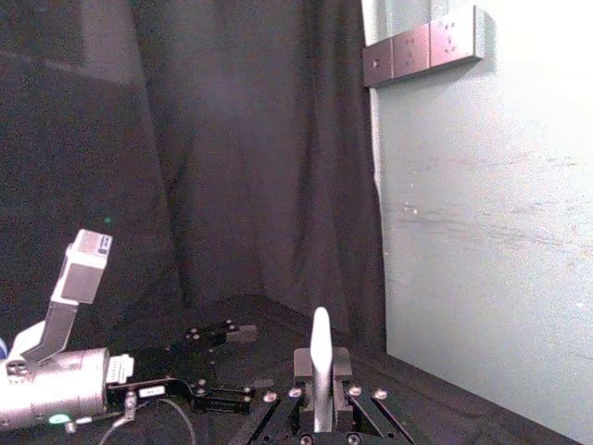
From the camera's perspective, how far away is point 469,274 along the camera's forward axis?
76.2cm

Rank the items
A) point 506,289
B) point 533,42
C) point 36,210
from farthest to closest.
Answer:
1. point 506,289
2. point 36,210
3. point 533,42

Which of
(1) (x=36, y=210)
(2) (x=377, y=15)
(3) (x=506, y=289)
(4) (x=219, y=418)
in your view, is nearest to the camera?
(4) (x=219, y=418)

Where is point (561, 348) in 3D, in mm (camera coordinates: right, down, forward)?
(474, 224, 647)

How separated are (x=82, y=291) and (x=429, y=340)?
0.80 meters

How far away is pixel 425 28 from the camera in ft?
2.33

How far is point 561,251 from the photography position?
2.047 ft

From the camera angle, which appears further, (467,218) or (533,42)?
(467,218)

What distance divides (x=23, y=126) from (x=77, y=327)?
0.39 m

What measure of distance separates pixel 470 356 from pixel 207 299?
602mm

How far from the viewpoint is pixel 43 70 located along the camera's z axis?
0.64m

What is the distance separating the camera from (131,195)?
2.394ft

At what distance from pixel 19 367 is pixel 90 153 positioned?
1.605ft

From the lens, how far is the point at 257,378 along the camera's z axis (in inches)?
21.04

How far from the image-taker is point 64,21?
25.25 inches

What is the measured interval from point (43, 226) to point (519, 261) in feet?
2.92

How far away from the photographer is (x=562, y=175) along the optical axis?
0.61 metres

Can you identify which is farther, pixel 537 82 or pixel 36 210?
pixel 36 210

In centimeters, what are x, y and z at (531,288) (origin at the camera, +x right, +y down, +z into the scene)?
(43.6, 12.2, 67.0)

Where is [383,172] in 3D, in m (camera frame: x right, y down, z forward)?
(0.215, -0.124, 0.900)

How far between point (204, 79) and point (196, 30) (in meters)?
0.10

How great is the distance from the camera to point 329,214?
0.91 metres

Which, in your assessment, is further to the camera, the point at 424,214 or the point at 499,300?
the point at 424,214
